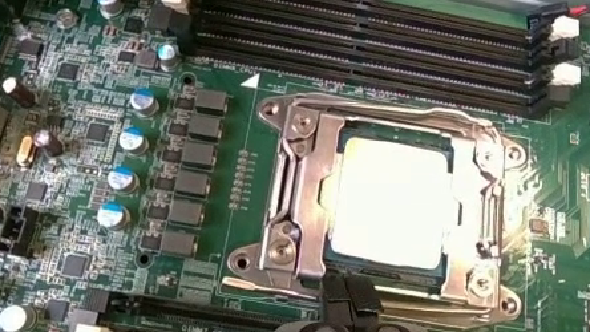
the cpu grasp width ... 4 centimetres
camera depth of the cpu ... 18 centimetres
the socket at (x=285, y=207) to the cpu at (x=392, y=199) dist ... 4 centimetres
